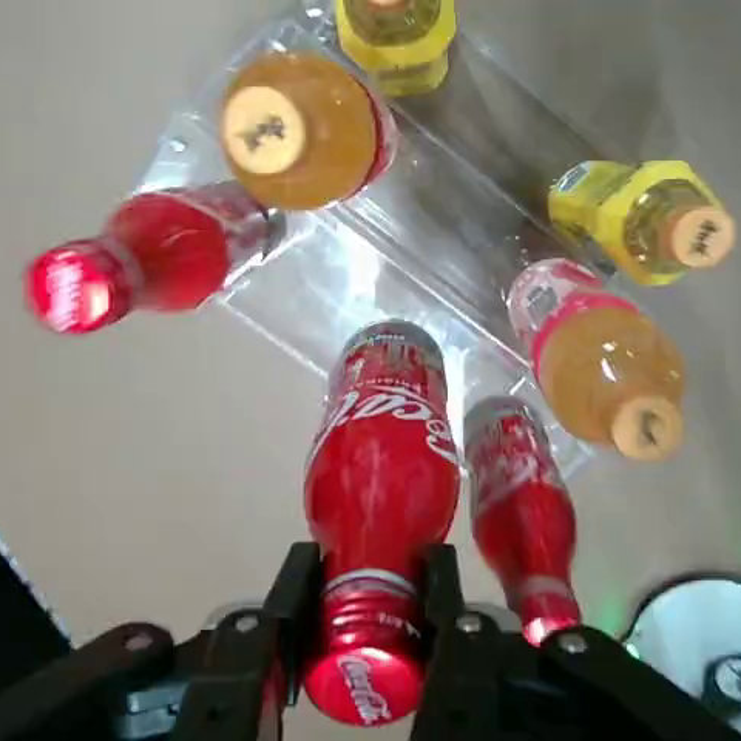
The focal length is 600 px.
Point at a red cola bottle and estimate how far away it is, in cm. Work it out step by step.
Pixel: (383, 485)
Edges: (307, 524), (451, 524)
Size in pixels = 451 − 307 = 144 px
True size ≈ 4.1 cm
Distance = focal length × true size / size in pixels = 600 × 4.1 / 144 = 17.1 cm
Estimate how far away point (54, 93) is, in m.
0.48
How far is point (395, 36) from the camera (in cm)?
28.8
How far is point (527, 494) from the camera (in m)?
0.28
